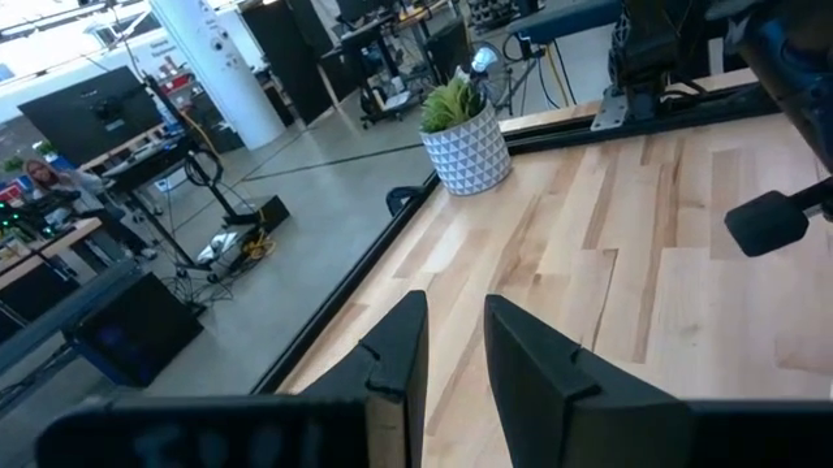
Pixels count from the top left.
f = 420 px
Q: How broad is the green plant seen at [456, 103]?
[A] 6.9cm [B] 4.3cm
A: [A]
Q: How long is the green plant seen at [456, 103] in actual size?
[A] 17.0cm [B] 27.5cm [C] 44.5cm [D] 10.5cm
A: [D]
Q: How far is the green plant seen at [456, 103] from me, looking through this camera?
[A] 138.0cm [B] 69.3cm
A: [B]
